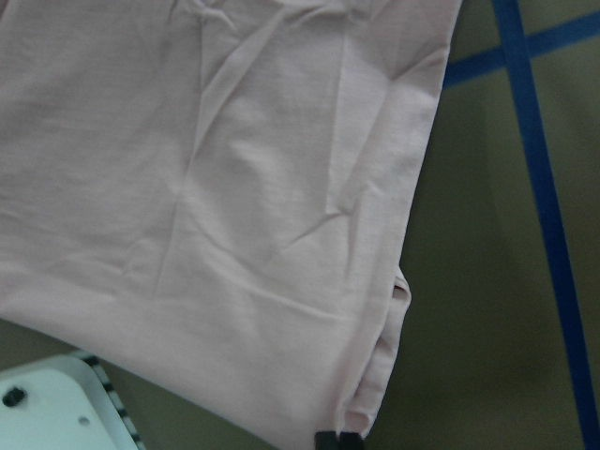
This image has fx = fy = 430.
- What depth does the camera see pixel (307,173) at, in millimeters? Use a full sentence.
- Relative to the camera, pixel (307,173) sits at a depth of 214 millimeters.
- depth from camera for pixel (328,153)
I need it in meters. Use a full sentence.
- From where the picture was taken, pixel (328,153) is about 0.210 meters away.
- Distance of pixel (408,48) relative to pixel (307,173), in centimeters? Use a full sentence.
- A straight line from pixel (307,173) to pixel (408,48) would be 7.3 centimeters long.
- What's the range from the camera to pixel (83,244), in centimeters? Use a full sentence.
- In camera coordinates, pixel (83,244) has a depth of 23.7 centimeters.
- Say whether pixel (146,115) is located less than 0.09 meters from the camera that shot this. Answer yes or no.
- no
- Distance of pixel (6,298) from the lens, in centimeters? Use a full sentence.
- The estimated depth of pixel (6,298) from the camera is 24.2 centimeters.
